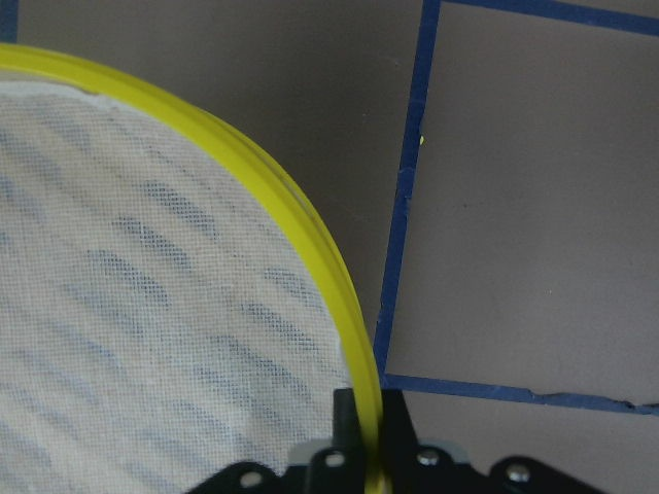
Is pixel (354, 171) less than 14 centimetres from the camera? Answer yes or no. No.
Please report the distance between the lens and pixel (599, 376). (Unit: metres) I'd estimate 0.316 metres.
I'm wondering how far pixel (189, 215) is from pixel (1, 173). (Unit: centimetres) Around 6.1 centimetres.
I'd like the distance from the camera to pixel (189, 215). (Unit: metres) Around 0.154 metres.
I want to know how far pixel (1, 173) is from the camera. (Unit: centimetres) I'd say 15.2 centimetres.
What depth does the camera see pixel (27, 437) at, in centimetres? About 16.4 centimetres from the camera.
